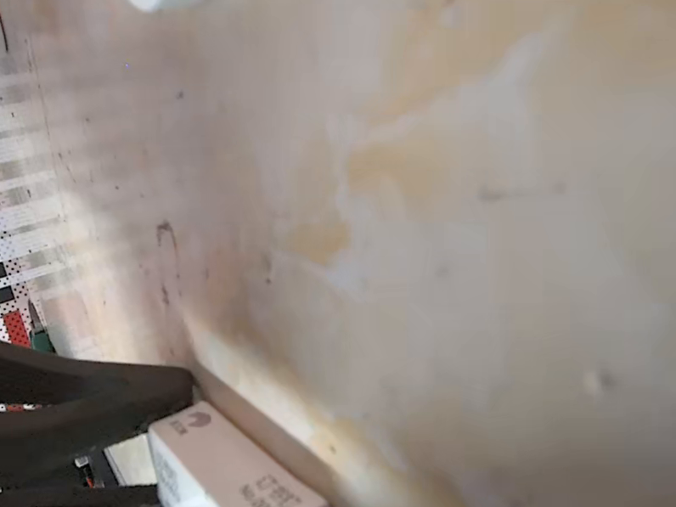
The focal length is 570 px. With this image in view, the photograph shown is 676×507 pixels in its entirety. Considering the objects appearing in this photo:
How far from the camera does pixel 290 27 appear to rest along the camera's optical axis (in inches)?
2.64

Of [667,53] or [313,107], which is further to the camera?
[313,107]

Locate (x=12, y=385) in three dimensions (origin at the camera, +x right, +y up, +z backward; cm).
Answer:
(-8.7, -3.3, -14.2)

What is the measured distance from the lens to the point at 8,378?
14.2cm

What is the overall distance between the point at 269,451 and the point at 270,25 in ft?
0.239

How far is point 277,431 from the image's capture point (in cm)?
10.3

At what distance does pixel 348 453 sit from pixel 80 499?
114 millimetres

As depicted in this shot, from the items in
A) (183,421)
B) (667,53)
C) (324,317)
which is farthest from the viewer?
(183,421)

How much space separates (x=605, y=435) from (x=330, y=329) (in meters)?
0.038

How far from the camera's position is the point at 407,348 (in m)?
0.064

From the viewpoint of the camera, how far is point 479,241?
0.052 meters

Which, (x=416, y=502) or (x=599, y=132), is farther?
(x=416, y=502)

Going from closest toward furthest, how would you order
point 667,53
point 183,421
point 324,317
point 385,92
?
point 667,53 < point 385,92 < point 324,317 < point 183,421

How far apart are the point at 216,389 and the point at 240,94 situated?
6.9cm

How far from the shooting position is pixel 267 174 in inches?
3.19

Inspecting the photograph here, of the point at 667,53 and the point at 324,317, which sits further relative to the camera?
the point at 324,317

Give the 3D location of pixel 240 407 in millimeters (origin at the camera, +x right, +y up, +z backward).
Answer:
(-21, -30, -116)

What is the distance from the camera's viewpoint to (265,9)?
7.0cm

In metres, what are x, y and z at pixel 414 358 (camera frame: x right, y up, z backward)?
(0.008, -0.011, -0.064)

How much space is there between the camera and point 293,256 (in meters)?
0.081

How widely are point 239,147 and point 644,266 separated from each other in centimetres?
5.9

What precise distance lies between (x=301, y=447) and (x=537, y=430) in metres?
0.053

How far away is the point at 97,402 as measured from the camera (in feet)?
0.403
